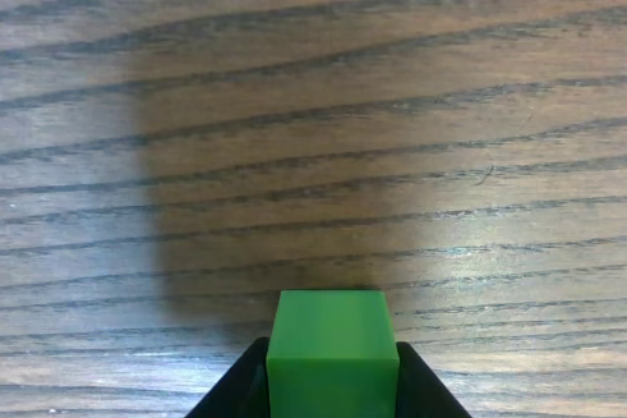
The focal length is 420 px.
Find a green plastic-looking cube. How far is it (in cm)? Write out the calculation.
Position in the image: (333, 362)
Edge pixels: (267, 371), (397, 371)
Size in pixels = 397 − 267 = 130 px
True size ≈ 2.6 cm
Distance = focal length × true size ÷ size in pixels = 420 × 2.6 ÷ 130 = 8.4 cm
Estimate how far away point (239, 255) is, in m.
0.105
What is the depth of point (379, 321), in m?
0.092
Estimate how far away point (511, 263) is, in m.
0.107
